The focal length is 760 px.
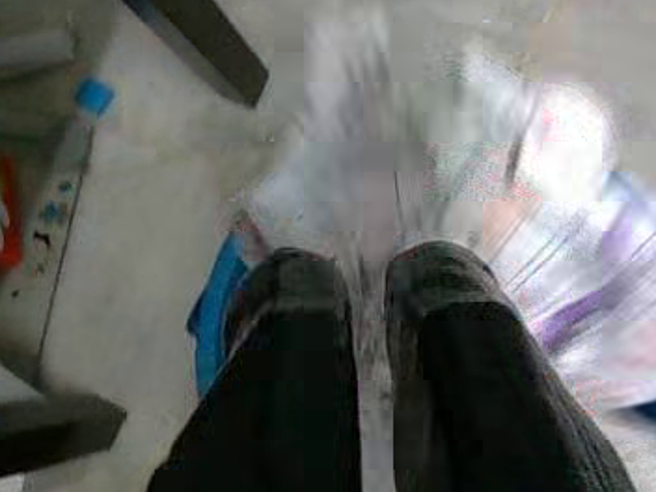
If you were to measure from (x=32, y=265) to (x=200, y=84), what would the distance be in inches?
9.43

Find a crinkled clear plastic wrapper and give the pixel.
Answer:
[491, 211]

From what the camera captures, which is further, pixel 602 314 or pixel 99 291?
pixel 99 291

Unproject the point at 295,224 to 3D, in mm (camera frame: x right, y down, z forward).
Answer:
(-5, -3, 117)

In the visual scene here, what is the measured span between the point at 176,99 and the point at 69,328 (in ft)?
0.79

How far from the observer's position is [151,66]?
734 millimetres

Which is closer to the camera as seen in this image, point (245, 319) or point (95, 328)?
point (245, 319)

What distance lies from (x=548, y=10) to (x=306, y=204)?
605mm

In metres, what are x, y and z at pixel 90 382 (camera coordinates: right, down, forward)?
(-0.223, 0.128, 0.709)

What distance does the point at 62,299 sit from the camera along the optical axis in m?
0.73

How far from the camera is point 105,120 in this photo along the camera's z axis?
74.0 centimetres

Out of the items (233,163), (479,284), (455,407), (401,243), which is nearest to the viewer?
(455,407)

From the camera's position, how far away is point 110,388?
0.70 meters

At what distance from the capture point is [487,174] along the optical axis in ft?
0.41

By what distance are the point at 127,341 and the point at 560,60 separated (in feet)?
1.51

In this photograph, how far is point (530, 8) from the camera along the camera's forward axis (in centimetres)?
65.9

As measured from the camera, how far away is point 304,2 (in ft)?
2.31

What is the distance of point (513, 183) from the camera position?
12.4cm
